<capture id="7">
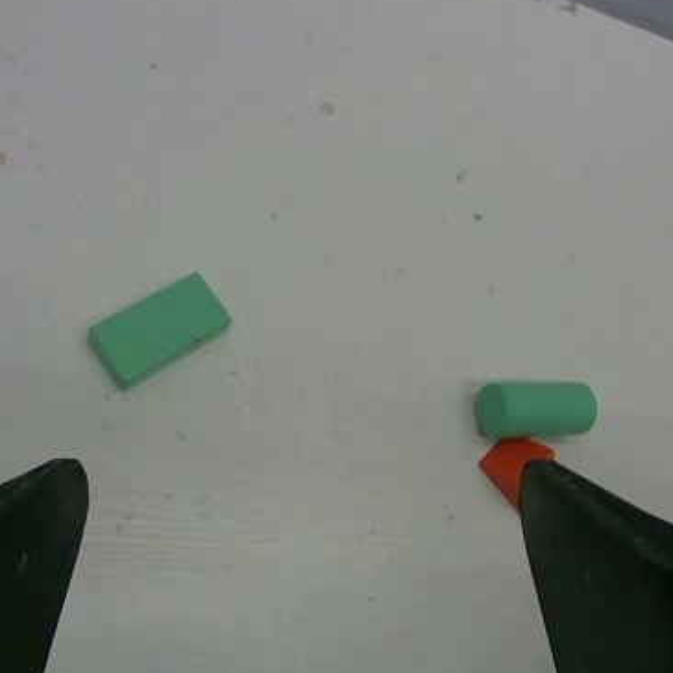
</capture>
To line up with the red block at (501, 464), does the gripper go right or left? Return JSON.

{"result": "right"}

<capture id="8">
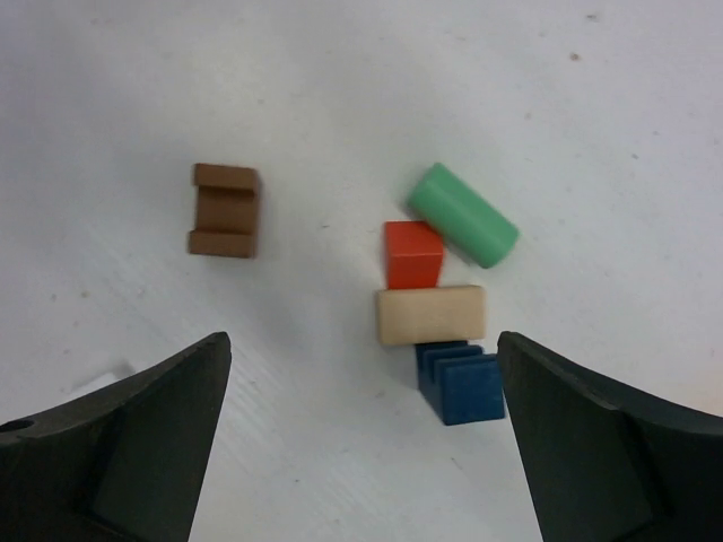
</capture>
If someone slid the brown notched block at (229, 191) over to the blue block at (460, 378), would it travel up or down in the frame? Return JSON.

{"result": "down"}

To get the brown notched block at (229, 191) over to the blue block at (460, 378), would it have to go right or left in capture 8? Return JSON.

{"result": "right"}

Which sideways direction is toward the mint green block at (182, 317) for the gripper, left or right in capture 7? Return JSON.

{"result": "left"}

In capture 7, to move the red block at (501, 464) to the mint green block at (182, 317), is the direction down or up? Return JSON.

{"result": "up"}

